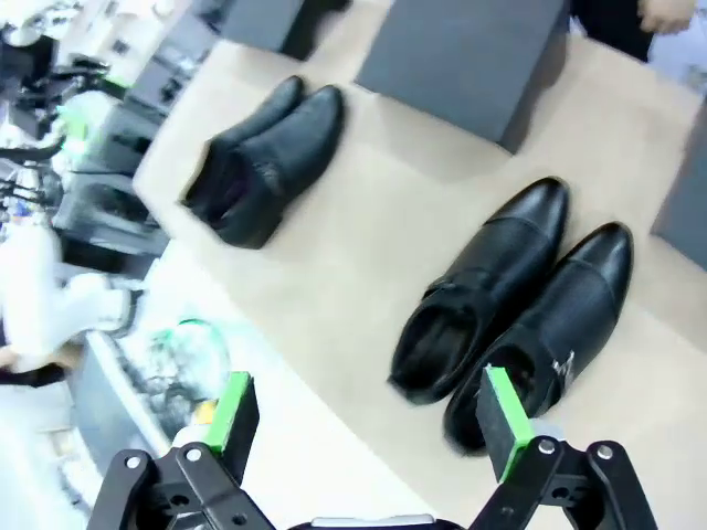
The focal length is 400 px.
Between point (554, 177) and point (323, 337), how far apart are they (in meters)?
0.332

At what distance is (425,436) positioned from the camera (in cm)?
41.6

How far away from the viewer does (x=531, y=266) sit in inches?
13.54

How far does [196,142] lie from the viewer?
713 millimetres

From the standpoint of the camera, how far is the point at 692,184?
10.30 inches

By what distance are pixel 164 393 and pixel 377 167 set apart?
0.670m

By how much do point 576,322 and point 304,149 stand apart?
39.3 centimetres

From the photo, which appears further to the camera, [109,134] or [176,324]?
[109,134]

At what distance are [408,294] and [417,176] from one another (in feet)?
0.480

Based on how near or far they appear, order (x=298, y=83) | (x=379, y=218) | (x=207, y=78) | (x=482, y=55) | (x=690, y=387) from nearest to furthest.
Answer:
1. (x=690, y=387)
2. (x=482, y=55)
3. (x=379, y=218)
4. (x=298, y=83)
5. (x=207, y=78)

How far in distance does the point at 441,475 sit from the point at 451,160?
0.367 meters

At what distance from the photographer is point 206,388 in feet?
2.523

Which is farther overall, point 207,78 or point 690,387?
point 207,78

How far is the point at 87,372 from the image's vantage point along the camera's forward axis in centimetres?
93.7

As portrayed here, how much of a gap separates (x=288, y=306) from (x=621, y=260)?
0.408m

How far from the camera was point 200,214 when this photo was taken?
52.5 centimetres

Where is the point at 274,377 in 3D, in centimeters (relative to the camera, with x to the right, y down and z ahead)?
(-14.3, 18.7, 69.3)

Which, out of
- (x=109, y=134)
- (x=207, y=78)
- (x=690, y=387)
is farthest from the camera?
(x=109, y=134)

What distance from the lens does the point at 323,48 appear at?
59.9 centimetres

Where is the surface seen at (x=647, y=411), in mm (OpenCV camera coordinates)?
(294, 139, 306)

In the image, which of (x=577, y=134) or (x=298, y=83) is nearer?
(x=577, y=134)

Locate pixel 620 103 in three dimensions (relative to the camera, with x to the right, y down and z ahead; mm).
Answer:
(314, -200, 368)

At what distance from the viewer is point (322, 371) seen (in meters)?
0.494
